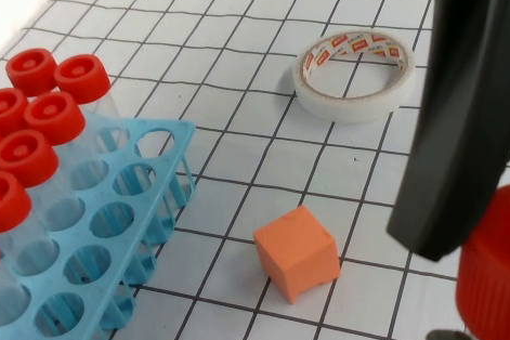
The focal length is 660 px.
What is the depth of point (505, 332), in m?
0.11
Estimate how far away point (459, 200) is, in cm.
10.2
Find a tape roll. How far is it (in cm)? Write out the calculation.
Location: (371, 106)
Edges: (294, 83), (414, 70)
Apparent size = √((414 - 294)² + (83 - 70)²) = 121 px
Actual size ≈ 9.0 cm
Depth = focal length × actual size / apparent size = 660 × 9.0 / 121 = 49.1 cm
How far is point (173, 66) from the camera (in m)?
0.56
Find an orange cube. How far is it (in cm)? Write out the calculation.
Location: (297, 249)
Edges: (278, 219), (317, 285)
Apparent size = √((317 - 278)² + (285 - 219)²) = 77 px
Actual size ≈ 4.5 cm
Depth = focal length × actual size / apparent size = 660 × 4.5 / 77 = 38.6 cm
